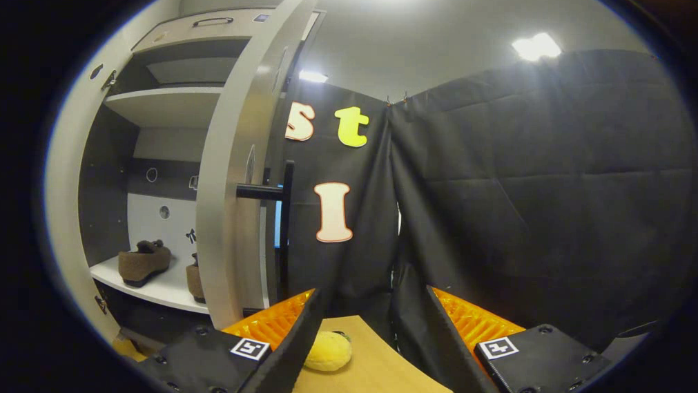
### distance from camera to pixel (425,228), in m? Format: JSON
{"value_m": 0.918}

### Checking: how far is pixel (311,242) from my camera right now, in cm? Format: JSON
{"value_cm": 104.4}

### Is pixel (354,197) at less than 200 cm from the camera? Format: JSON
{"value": true}

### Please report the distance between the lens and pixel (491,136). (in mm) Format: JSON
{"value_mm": 704}

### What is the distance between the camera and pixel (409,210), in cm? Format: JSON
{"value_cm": 101.8}

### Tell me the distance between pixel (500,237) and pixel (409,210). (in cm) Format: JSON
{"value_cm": 47.6}

